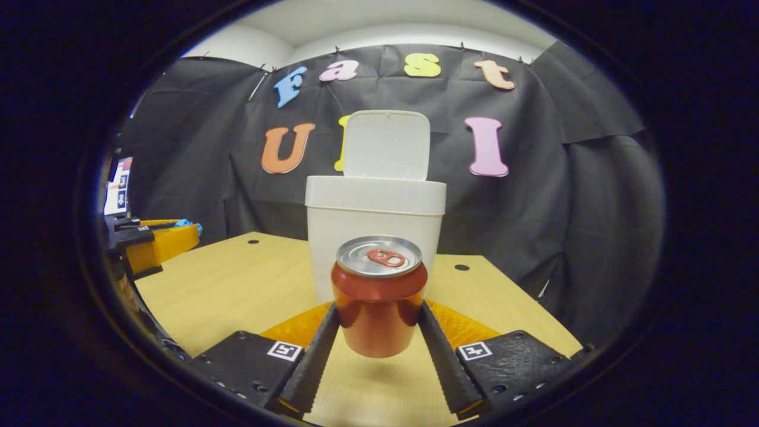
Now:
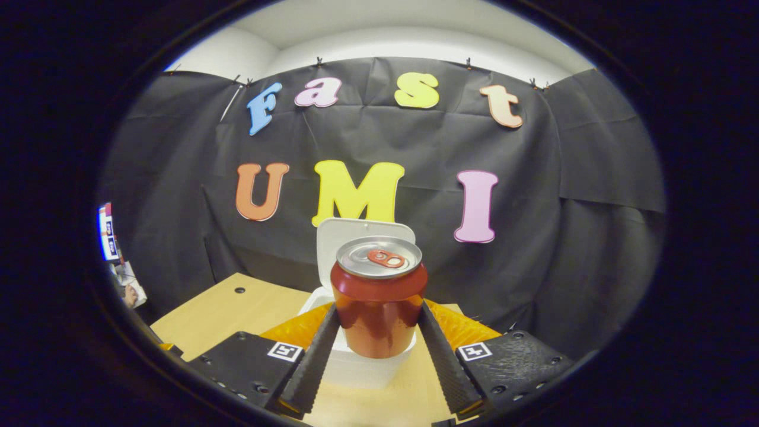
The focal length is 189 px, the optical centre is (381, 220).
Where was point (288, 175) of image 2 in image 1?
[314, 132]
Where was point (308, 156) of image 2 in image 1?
[332, 115]
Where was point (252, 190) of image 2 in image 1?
[279, 147]
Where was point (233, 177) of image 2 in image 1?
[261, 141]
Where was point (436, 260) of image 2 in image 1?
[456, 197]
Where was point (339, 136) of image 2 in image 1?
[360, 98]
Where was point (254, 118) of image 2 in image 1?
[281, 94]
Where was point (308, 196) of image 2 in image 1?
[332, 145]
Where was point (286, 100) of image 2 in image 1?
[311, 78]
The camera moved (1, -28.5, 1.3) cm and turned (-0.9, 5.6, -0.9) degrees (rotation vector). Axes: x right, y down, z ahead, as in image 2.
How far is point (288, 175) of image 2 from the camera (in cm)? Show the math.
Same point in image 1: (314, 132)
Lens distortion: too large to triangulate
Depth by eye ≈ 72.0 cm
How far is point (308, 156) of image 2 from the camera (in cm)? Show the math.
Same point in image 1: (332, 115)
Lens distortion: too large to triangulate
Depth by eye ≈ 70.4 cm
